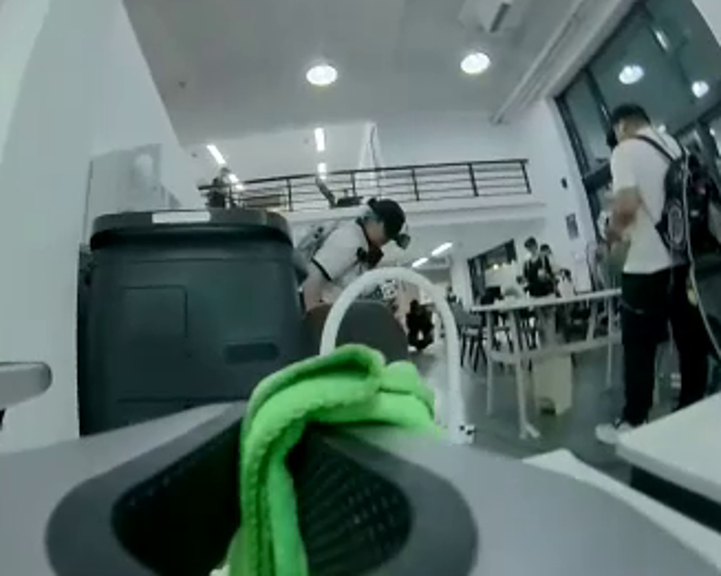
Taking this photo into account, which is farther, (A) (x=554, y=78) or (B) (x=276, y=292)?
(A) (x=554, y=78)

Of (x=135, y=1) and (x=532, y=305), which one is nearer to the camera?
(x=532, y=305)

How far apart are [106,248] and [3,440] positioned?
18.14 inches

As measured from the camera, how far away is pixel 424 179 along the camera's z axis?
5908mm

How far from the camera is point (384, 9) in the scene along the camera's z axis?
3893 mm

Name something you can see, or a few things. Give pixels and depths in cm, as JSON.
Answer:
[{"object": "green cloth", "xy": [270, 515], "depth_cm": 9.4}]

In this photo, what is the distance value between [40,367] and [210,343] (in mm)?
508

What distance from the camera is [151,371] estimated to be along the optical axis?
24.33 inches

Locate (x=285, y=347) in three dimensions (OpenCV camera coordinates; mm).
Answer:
(-166, 138, 742)

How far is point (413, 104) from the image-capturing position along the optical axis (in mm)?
5884

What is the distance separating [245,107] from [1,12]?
5.600m

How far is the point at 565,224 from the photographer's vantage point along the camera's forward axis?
5.445m

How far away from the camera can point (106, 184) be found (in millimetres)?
1600

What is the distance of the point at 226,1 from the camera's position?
3.250 meters

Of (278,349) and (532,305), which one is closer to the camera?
(278,349)

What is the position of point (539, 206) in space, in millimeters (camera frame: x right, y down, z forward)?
(3331, -1407, 5916)

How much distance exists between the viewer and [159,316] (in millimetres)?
636

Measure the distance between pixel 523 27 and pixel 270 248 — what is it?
6095 millimetres
